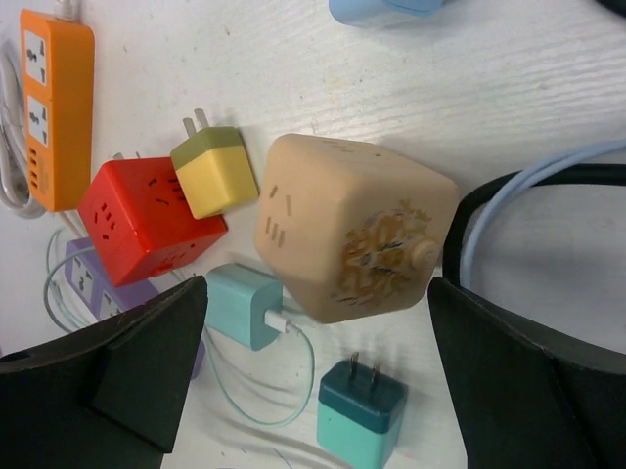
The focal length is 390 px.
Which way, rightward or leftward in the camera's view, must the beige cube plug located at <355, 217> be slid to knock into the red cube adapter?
leftward
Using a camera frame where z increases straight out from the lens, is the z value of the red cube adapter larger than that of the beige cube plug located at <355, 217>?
yes
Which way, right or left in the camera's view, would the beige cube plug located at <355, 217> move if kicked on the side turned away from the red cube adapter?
left
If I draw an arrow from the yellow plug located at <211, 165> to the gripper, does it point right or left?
right
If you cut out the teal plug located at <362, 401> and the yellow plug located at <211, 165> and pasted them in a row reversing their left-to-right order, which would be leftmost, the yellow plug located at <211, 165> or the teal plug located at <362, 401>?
the teal plug
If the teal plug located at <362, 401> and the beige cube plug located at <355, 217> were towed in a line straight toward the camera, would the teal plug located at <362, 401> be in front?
no
